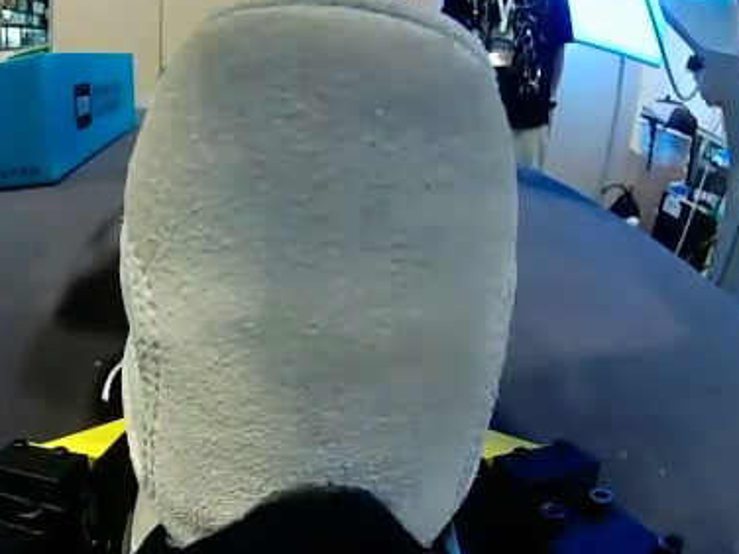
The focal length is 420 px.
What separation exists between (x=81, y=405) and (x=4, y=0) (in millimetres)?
5550

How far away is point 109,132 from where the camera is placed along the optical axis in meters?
0.476

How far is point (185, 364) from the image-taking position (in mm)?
56

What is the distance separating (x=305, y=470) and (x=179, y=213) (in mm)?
44

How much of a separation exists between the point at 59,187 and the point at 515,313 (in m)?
0.413

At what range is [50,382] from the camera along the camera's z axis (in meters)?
0.127

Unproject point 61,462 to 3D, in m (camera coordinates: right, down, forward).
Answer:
(-0.058, 0.038, 0.059)

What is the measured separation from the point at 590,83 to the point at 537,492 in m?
2.836

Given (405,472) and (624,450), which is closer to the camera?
(405,472)

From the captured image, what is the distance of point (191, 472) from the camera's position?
0.058m

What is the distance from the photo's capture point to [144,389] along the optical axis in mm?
58

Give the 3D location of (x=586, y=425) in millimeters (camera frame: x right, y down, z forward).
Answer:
(96, 63, 154)

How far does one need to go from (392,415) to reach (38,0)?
5.668m

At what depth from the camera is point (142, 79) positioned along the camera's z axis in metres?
1.980

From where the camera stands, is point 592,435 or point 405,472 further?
point 592,435

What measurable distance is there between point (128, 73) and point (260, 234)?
2.286 ft

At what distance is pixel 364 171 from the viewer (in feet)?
0.180

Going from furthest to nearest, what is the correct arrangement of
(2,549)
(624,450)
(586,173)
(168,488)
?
(586,173)
(624,450)
(168,488)
(2,549)

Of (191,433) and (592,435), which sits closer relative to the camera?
(191,433)

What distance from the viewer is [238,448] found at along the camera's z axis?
0.191 feet

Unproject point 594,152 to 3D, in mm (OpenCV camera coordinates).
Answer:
(1558, -809, 2435)

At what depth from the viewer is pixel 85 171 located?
37.1cm

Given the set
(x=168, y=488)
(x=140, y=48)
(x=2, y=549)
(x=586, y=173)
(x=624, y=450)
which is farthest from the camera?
(x=586, y=173)
